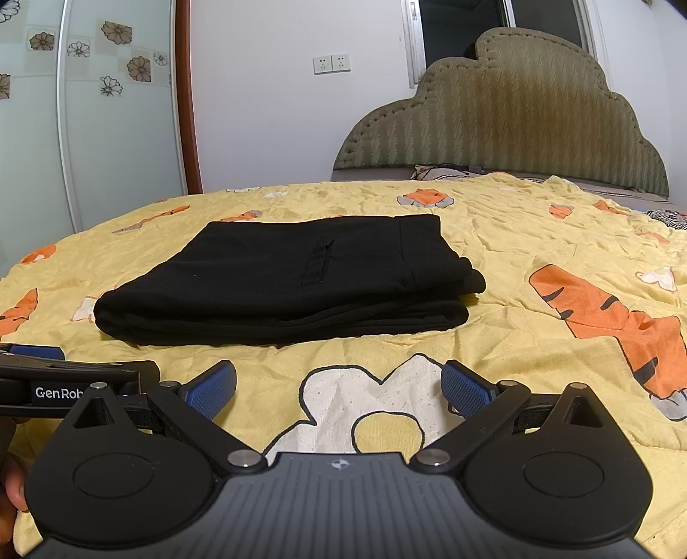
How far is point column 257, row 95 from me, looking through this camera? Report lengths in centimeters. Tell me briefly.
The camera is separated from point column 257, row 95 by 130.7 centimeters.
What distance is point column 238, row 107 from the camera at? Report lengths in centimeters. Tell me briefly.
Seen from the camera, point column 238, row 107 lies at a depth of 133.8 centimeters.
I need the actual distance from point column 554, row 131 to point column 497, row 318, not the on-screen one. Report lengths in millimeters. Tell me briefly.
The estimated distance from point column 497, row 318 to point column 554, row 131 is 1553 millimeters.
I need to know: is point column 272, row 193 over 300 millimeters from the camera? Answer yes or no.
Yes
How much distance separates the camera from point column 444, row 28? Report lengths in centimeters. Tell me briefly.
From the viewpoint of this photo, point column 444, row 28 is 114.3 centimeters away.
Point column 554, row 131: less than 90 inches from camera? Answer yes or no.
Yes
